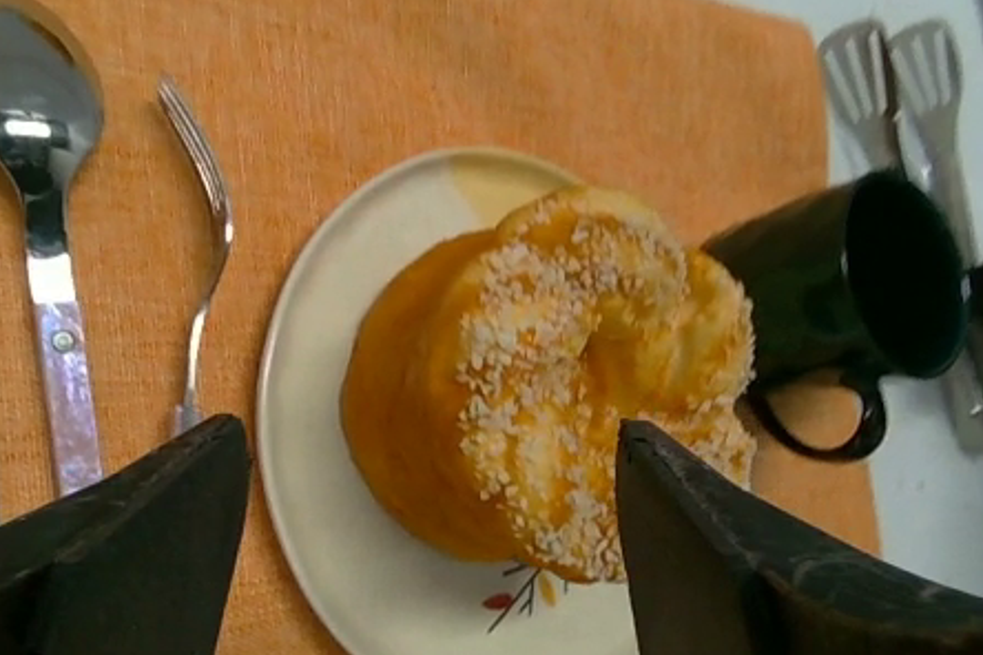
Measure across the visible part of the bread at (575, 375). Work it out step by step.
Physical size ~ 13.2 cm
Opposite edges: (394, 515), (719, 265)
Apparent size = sqrt((719 - 394)**2 + (515 - 265)**2) = 410 px
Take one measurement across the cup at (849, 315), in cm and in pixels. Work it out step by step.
Physical size ~ 9.6 cm
Opposite edges: (807, 198), (887, 419)
Apparent size = sqrt((887 - 807)**2 + (419 - 198)**2) = 235 px
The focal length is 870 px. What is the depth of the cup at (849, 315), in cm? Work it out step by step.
Depth = focal length * physical size / apparent size = 870 * 9.6 / 235 = 35.5 cm
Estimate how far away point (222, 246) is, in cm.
26.8
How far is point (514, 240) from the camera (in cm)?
24.8
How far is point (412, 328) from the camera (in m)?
0.266
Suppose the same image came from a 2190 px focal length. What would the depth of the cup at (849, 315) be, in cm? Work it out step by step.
Depth = focal length * physical size / apparent size = 2190 * 9.6 / 235 = 89.5 cm
